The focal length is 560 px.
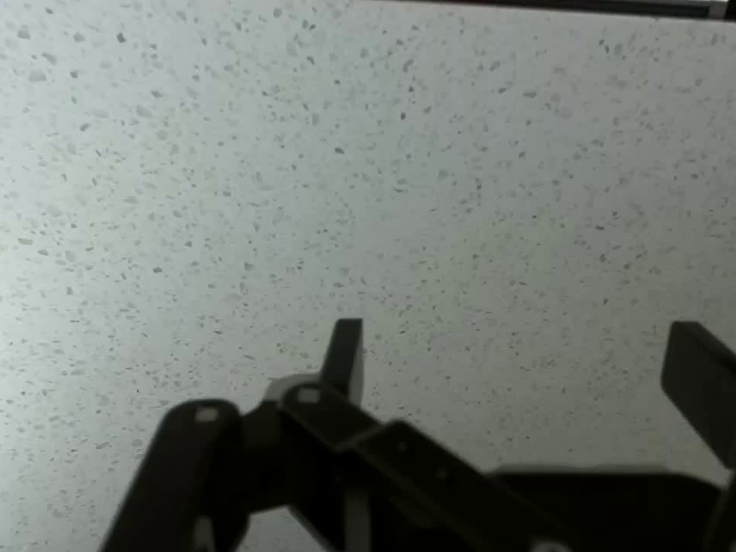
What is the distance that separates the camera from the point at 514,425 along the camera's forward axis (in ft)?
1.09

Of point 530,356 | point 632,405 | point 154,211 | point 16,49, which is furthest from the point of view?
point 632,405

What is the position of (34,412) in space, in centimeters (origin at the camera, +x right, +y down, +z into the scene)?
(-16.5, 6.8, 29.2)

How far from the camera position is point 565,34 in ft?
0.75

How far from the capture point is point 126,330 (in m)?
0.27

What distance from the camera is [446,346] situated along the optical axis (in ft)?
0.98

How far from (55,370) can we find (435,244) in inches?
7.58

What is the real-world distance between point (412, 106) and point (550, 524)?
0.20 meters

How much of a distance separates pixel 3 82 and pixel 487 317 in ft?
0.76

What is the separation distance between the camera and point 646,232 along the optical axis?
0.28 meters

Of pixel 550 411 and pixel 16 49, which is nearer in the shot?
pixel 16 49

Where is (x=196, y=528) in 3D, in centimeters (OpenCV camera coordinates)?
(-2.4, 3.6, 8.2)

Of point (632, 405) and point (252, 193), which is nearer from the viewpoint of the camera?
point (252, 193)

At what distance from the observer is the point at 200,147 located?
23.7cm

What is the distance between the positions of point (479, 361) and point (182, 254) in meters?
0.16

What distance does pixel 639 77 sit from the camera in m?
0.24

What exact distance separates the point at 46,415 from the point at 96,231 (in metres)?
0.11

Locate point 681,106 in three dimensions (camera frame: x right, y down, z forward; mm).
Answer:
(143, -78, 249)

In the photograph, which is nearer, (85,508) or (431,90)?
(431,90)

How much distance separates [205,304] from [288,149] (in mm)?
86

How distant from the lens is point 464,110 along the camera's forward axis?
0.787 feet

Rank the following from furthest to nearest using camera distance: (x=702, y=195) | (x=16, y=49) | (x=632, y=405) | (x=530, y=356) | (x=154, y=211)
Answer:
(x=632, y=405)
(x=530, y=356)
(x=702, y=195)
(x=154, y=211)
(x=16, y=49)

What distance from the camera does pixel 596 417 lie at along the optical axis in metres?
0.34
